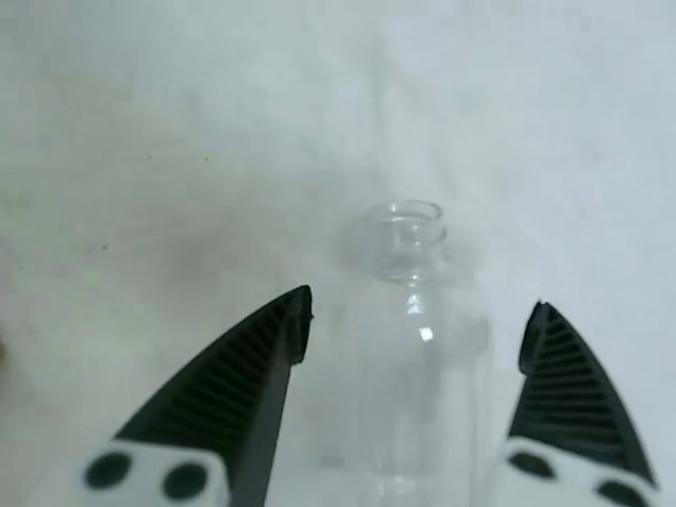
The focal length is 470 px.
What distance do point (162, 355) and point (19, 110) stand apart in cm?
8.3

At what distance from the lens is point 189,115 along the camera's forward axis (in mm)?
128

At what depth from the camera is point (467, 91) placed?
125 millimetres

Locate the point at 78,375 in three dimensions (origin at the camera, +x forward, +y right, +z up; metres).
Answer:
(0.162, -0.091, -0.041)

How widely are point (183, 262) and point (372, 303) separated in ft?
0.193

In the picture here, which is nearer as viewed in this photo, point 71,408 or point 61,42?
point 61,42

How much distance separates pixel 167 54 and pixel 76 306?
84 millimetres

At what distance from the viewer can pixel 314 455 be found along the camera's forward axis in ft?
0.578

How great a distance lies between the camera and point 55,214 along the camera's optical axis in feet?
0.453

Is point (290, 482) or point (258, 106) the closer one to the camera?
point (258, 106)

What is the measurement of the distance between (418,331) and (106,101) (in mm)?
107

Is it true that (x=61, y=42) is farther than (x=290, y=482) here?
No

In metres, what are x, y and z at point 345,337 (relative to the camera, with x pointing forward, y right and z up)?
(0.148, -0.001, -0.026)

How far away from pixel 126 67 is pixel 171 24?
0.054 ft

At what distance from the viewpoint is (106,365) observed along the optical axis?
6.34 inches

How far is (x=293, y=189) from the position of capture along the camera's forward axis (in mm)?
136

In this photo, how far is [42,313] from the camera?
15.2cm

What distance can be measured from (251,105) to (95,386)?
11.1 centimetres

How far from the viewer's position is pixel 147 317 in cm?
15.3

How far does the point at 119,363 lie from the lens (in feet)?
0.527

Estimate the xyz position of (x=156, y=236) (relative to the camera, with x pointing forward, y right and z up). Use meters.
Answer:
(0.142, -0.057, 0.005)
